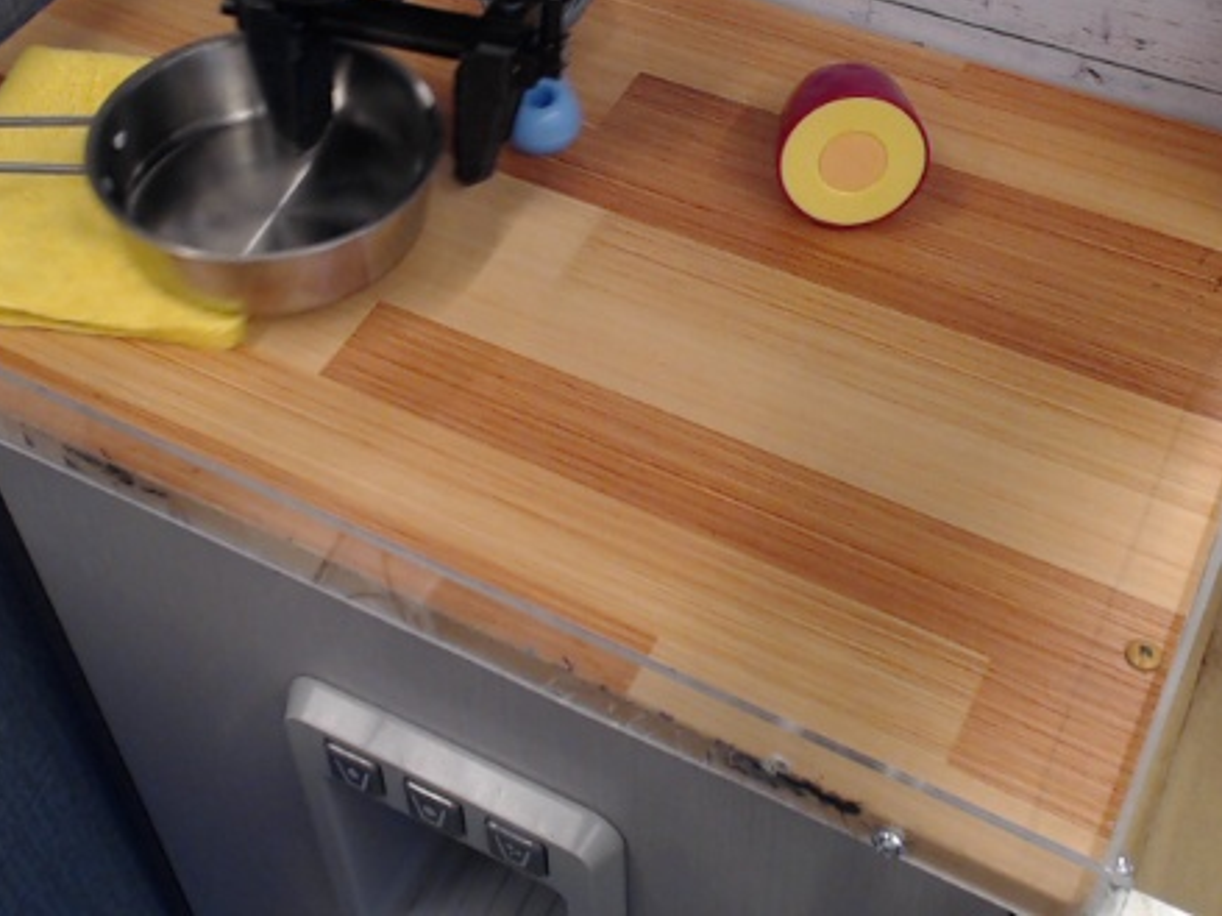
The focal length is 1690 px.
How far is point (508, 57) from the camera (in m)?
0.459
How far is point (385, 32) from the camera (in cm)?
47.5
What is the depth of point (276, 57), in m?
0.478
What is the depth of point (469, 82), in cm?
46.6
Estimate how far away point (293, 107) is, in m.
0.490
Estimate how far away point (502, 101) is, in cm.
46.8
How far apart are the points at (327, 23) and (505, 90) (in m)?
0.056
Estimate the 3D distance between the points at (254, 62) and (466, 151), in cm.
6.5
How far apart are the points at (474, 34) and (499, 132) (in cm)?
2.9
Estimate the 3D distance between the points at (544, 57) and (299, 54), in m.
0.073
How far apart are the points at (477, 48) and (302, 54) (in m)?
0.059
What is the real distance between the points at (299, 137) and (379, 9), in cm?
5.1
